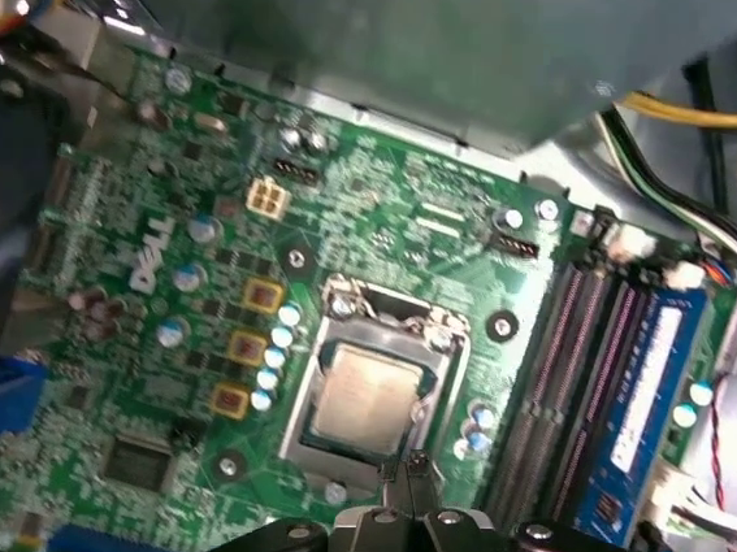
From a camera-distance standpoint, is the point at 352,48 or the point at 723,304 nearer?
the point at 352,48

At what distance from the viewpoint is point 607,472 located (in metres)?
0.17

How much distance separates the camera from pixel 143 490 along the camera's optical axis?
6.89 inches

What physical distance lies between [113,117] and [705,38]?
15.1 centimetres

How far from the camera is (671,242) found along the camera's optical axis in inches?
6.46

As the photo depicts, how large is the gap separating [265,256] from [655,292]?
13.3cm

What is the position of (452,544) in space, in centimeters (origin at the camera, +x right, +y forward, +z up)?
(1.6, 9.4, -5.0)

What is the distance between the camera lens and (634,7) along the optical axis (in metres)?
0.08

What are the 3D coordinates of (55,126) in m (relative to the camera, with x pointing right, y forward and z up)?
(-0.071, 0.116, 0.034)

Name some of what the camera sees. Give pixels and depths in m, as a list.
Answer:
- cpu (367, 399): 0.173 m
- green circuit board (157, 391): 0.175 m
- green motherboard (157, 352): 0.175 m

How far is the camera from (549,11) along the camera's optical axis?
9.1cm

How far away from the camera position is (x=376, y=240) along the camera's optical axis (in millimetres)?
178

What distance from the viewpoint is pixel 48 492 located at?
17.4 cm

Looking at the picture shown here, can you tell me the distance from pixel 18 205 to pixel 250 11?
0.07m

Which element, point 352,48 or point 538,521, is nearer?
point 538,521

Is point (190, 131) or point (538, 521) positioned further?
point (190, 131)

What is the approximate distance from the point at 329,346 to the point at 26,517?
0.12 m

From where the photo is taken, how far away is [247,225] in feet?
0.57
